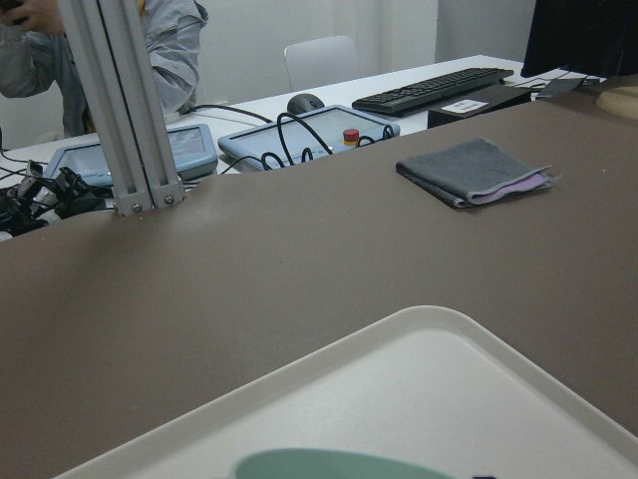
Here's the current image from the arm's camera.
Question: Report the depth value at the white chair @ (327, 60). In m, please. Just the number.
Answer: 1.767

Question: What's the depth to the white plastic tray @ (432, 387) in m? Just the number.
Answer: 0.272

